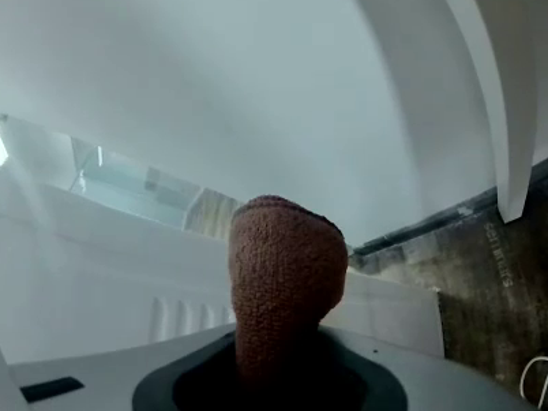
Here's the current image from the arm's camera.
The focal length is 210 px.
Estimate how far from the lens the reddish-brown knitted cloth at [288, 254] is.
approx. 9 cm

